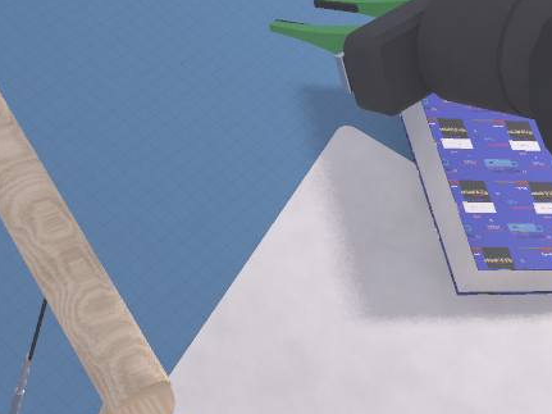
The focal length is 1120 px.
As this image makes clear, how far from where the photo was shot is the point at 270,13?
90.6 centimetres

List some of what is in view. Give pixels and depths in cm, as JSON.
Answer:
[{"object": "book", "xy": [512, 207], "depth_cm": 81.3}]

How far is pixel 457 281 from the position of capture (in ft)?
2.62

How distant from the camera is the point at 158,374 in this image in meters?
0.42

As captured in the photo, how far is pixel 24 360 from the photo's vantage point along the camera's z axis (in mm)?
517

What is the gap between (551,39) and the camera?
0.46m

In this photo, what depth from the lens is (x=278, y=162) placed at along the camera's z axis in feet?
2.68

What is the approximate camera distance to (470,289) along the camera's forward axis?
0.80 metres

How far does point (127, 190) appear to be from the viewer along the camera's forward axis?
763mm
